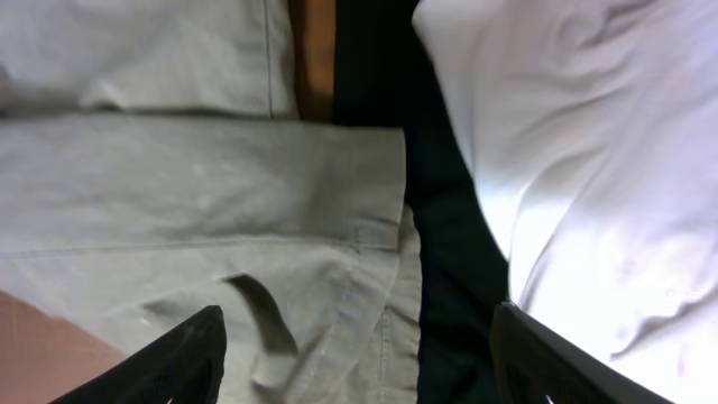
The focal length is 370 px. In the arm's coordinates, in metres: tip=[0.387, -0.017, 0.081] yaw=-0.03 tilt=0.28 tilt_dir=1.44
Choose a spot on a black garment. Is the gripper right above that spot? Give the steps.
Black garment: pixel (387, 94)
Where the gripper would land: (351, 253)
Gap right in the picture ≈ 0.016 m
Gap up in the picture ≈ 0.073 m
Picture right, in the arm's axes = (cos(yaw), sin(yaw)) = (cos(-0.03), sin(-0.03)) = (1.000, -0.030)
Picture up, in the arm's axes = (-sin(yaw), cos(yaw)) = (0.030, 1.000)
Move = gap right · picture right + gap up · picture up = 0.016 · (1.000, -0.030) + 0.073 · (0.030, 1.000) = (0.018, 0.073) m
Target = tip + move = (0.387, -0.017) + (0.018, 0.073) = (0.405, 0.056) m
Distance to move = √(0.018² + 0.073²) = 0.075 m
Lined up (within 0.02 m)? 0.075 ≥ 0.02, so no
